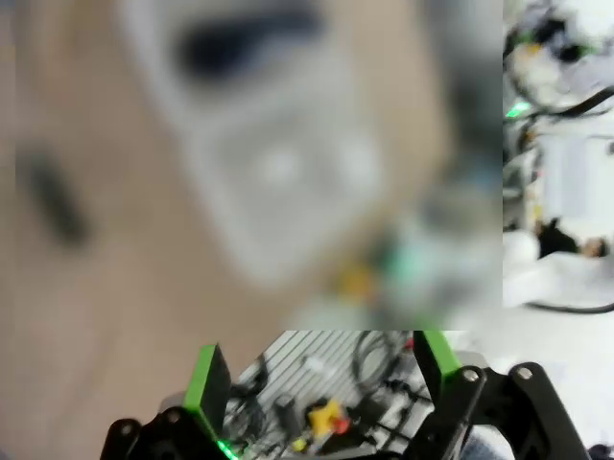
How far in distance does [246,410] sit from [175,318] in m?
0.36

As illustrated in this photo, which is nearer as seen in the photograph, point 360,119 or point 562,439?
point 562,439

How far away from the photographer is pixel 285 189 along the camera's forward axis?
20.49 inches

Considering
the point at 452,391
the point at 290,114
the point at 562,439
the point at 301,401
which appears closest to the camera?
the point at 562,439

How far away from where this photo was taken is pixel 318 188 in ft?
1.86

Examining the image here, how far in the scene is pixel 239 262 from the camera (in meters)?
0.48

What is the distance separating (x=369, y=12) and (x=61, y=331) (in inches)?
30.47

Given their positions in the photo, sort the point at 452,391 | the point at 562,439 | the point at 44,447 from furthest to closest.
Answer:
the point at 44,447, the point at 452,391, the point at 562,439

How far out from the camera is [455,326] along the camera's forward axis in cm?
122.4

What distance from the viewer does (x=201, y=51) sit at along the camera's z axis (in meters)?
0.39

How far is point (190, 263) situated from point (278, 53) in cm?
33.3

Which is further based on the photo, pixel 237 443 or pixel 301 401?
pixel 301 401

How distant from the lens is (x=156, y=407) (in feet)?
1.33

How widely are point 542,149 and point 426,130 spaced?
2.22 m

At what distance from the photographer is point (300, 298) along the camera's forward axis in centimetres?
57.1

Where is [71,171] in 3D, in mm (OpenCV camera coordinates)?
(-252, -70, 307)

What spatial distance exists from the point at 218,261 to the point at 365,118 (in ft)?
1.28

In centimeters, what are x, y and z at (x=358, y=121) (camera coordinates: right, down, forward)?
(9.4, -21.5, 62.2)

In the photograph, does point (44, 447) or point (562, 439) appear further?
point (44, 447)

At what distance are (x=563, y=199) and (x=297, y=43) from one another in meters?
2.75

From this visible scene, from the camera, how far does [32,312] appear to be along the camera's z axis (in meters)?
0.29

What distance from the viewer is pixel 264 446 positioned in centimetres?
69.4

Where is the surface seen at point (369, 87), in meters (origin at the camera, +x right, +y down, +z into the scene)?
(0.122, -0.294, 0.639)
